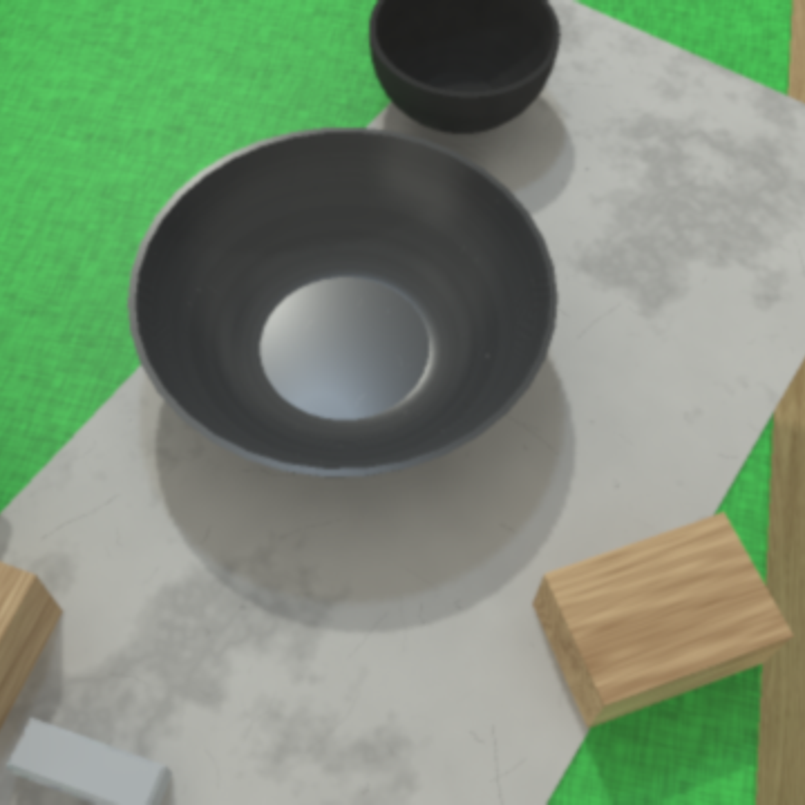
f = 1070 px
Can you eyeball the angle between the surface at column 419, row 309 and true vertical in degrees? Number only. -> 84
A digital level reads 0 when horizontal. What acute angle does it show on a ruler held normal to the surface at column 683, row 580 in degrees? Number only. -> 90
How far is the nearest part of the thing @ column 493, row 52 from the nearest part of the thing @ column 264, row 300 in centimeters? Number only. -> 3
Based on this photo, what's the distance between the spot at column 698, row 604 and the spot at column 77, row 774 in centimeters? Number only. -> 23
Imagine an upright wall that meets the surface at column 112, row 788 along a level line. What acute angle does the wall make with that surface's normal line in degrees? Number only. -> 1
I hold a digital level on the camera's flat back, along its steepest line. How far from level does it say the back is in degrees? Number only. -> 30
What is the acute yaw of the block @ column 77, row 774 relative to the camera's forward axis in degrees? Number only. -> 75
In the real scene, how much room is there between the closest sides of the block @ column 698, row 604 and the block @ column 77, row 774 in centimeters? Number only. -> 15
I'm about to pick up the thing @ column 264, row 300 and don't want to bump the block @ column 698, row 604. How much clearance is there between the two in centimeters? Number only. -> 6
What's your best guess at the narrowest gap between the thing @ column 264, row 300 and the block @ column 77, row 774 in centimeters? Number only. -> 11
